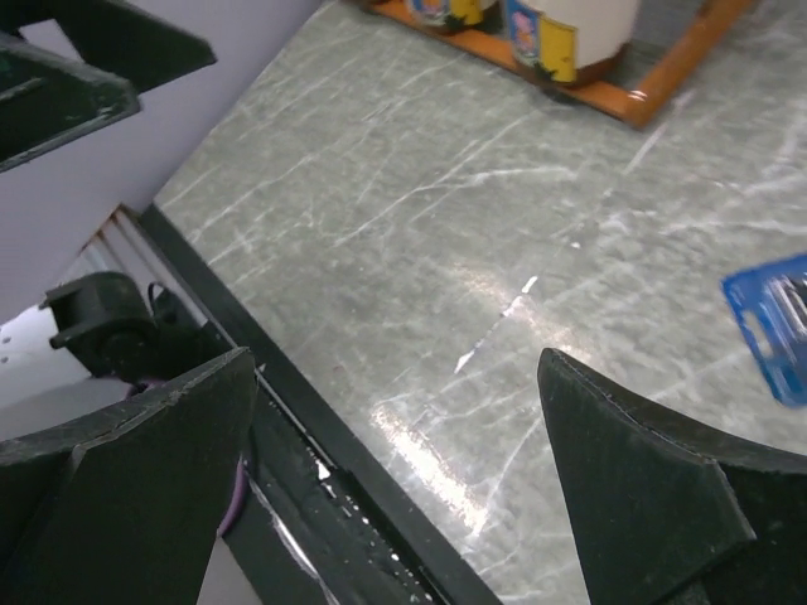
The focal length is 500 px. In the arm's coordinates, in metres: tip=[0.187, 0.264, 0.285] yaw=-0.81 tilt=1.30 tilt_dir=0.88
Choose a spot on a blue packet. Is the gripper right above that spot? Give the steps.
Blue packet: pixel (766, 295)
Where the gripper would land: (550, 453)
Offset right in the image ≈ 0.166 m
Offset up in the image ≈ 0.103 m
Image right, in the arm's axes = (cos(yaw), sin(yaw)) = (cos(-0.81), sin(-0.81)) = (0.689, -0.724)
Image up, in the arm's axes = (-sin(yaw), cos(yaw)) = (0.724, 0.689)
Move = offset right · image right + offset up · image up = 0.166 · (0.689, -0.724) + 0.103 · (0.724, 0.689) = (0.189, -0.049) m
Goal = tip + move = (0.187, 0.264) + (0.189, -0.049) = (0.376, 0.215) m
Length of the move = √(0.189² + (-0.049)²) = 0.195 m
Lined up (within 0.02 m)? 0.195 ≥ 0.02, so no
